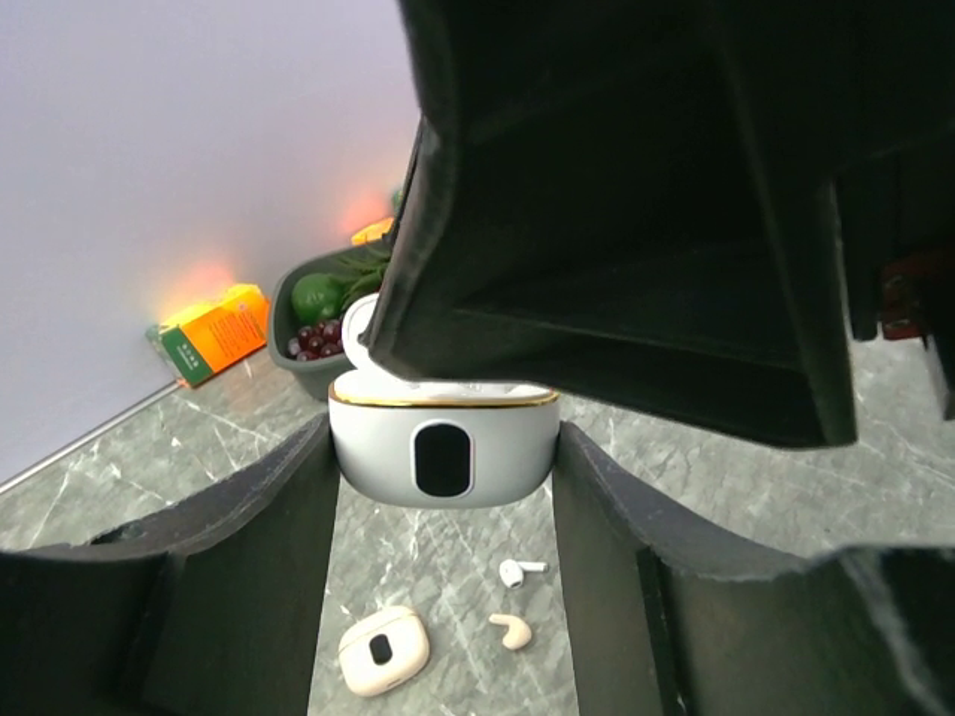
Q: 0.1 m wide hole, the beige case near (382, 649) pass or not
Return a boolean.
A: true
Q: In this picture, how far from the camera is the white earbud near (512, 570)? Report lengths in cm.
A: 39.0 cm
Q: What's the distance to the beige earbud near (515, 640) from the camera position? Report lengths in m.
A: 0.349 m
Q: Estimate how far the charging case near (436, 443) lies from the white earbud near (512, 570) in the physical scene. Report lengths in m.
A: 0.290 m
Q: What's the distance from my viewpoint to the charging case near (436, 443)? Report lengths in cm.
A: 12.8 cm
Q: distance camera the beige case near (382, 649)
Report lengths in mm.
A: 346 mm
